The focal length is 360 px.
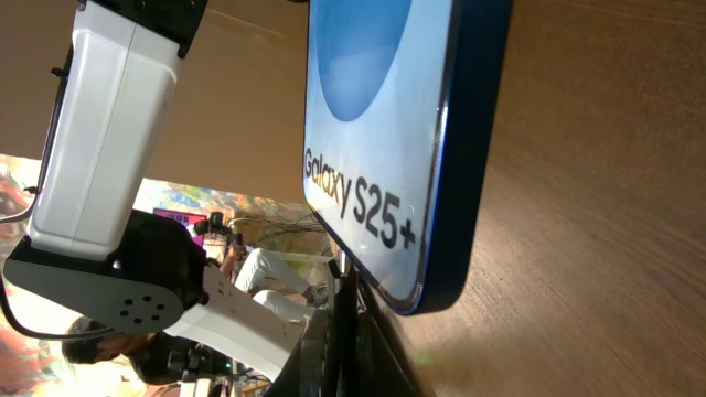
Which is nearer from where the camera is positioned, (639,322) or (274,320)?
(639,322)

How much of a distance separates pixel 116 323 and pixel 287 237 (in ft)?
7.62

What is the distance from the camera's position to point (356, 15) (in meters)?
0.08

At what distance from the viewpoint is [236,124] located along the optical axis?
0.83 metres

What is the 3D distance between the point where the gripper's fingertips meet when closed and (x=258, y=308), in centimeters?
34.9

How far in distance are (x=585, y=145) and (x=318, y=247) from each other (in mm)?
2347

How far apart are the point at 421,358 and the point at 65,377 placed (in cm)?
361.4

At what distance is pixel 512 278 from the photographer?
0.38 metres

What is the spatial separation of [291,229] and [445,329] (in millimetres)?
2272

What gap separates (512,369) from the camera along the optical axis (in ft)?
1.19

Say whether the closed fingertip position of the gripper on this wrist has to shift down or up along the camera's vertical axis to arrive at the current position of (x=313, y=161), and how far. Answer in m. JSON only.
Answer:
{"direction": "up", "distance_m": 0.046}

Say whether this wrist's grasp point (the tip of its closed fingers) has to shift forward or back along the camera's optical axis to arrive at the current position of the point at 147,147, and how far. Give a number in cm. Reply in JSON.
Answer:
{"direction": "forward", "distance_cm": 15.2}

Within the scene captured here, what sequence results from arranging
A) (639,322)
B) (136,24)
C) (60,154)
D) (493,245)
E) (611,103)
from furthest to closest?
1. (493,245)
2. (611,103)
3. (639,322)
4. (60,154)
5. (136,24)

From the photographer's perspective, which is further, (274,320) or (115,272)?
(274,320)

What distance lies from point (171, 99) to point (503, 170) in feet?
1.12

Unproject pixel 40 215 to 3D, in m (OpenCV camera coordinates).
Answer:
(-0.215, 0.013, 0.246)

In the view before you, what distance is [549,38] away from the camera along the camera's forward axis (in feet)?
1.24

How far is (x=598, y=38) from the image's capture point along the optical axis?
32.8 centimetres

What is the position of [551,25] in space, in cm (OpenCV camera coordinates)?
(21.4, -18.3, 37.7)

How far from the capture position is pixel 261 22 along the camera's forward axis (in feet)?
2.51

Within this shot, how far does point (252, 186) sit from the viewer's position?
916mm

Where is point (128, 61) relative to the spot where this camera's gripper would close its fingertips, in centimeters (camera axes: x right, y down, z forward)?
(-13.2, -11.6, 11.7)

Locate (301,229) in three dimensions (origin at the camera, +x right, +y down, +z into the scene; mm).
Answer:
(-360, 242, 2684)

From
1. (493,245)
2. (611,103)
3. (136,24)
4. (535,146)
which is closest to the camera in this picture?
(136,24)

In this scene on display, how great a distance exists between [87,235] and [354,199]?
27.0cm

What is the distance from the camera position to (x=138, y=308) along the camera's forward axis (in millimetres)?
297

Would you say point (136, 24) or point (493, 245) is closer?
point (136, 24)
